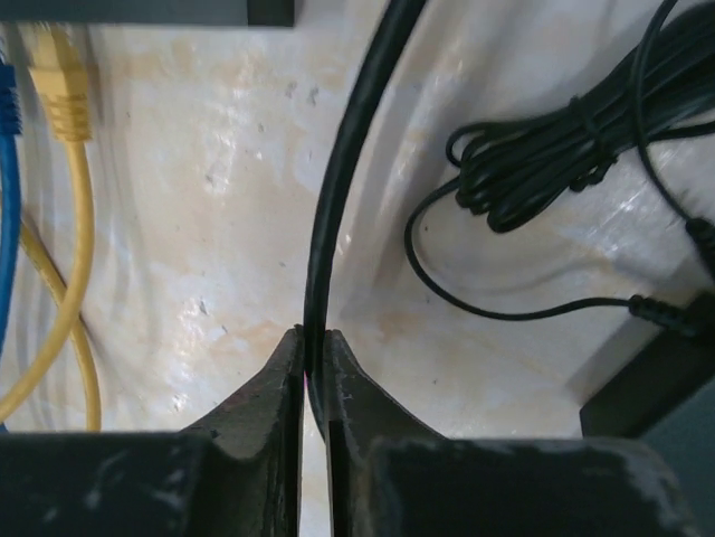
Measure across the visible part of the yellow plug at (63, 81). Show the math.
Physical size ≈ 1.5 cm
Endpoints: (38, 92), (87, 72)
Apparent size = sqrt((87 - 38)^2 + (92 - 72)^2) = 53 px
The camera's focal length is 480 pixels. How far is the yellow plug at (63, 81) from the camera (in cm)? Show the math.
Distance = focal length * physical size / apparent size = 480 * 1.5 / 53 = 13.6 cm
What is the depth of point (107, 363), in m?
0.213
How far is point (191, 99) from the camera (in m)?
0.146
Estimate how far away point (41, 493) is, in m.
0.031
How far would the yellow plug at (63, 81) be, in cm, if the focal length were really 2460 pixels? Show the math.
Distance = focal length * physical size / apparent size = 2460 * 1.5 / 53 = 69.6 cm
